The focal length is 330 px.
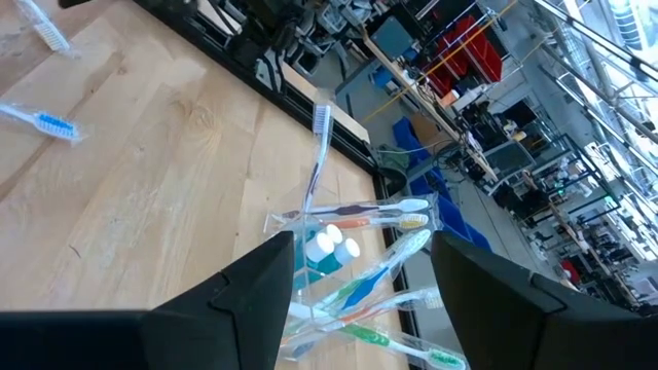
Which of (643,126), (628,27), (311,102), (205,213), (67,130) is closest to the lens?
(67,130)

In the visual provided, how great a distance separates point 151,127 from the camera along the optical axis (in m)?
0.373

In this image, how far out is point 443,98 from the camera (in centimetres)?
279.6

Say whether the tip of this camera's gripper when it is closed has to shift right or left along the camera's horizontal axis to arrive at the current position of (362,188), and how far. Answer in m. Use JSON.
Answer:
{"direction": "right", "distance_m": 0.054}

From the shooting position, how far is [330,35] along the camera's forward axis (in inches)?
82.19

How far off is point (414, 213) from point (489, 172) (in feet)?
9.754

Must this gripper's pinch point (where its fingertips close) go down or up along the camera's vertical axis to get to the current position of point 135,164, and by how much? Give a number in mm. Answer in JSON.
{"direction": "up", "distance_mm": 41}

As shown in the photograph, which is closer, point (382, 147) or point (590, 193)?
point (382, 147)

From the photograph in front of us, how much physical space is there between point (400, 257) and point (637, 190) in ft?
19.791

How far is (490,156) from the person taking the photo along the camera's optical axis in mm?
3626

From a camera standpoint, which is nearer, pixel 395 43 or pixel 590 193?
pixel 395 43

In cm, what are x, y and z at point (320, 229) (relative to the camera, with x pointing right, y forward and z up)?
(-1.1, 36.0, -4.7)

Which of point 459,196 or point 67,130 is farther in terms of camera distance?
point 459,196

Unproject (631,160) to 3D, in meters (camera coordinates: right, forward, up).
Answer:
(4.249, 4.626, 0.367)

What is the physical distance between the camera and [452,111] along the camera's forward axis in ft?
9.317

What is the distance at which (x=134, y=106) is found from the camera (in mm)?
371

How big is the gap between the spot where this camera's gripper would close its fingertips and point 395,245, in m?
0.253

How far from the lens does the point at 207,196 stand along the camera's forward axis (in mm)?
378

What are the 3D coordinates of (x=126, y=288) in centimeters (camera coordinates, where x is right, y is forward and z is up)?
(-16.6, 26.7, -8.3)

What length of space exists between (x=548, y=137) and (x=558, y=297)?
571.1 centimetres

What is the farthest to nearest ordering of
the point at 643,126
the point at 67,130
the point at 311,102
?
the point at 643,126, the point at 311,102, the point at 67,130

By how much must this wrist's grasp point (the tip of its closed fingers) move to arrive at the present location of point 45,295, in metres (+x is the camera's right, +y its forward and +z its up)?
(-0.208, 0.118, -0.057)

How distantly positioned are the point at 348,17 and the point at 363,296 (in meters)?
1.980

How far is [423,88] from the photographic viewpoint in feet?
8.143

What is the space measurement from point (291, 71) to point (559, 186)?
18.013 ft

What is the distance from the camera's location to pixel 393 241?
24.30 inches

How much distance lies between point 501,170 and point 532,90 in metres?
2.137
